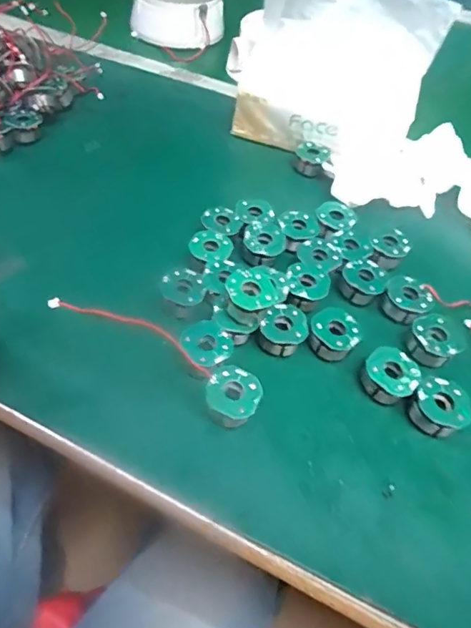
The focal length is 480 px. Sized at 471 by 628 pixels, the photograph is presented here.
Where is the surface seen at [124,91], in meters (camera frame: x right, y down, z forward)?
(-0.121, -0.242, 0.489)

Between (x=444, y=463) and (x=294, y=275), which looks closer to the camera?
(x=444, y=463)

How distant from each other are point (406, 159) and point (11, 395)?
0.389m

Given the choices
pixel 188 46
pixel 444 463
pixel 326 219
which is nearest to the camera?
pixel 444 463

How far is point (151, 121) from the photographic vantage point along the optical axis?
473 millimetres

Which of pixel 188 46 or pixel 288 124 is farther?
pixel 188 46

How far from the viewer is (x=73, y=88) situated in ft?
1.516

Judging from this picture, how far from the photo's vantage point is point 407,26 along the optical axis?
37.8 cm

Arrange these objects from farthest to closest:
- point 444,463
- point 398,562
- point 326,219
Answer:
1. point 326,219
2. point 444,463
3. point 398,562

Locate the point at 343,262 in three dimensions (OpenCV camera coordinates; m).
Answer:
(0.079, -0.041, 0.360)

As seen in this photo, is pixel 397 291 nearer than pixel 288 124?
Yes

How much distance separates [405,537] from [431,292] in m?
0.162

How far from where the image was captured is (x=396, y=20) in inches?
14.97

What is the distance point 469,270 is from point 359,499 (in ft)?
0.709

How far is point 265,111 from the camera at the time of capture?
0.435 metres

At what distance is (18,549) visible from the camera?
45.5cm

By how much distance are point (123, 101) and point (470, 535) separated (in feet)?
1.514

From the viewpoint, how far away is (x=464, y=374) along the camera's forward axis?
1.109ft

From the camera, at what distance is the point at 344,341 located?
31.8 centimetres

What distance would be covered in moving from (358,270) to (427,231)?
0.097m

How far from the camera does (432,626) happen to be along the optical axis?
0.250 metres

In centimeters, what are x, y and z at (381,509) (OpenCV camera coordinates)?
(7.8, 10.4, 28.1)

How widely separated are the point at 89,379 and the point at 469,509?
0.749 ft
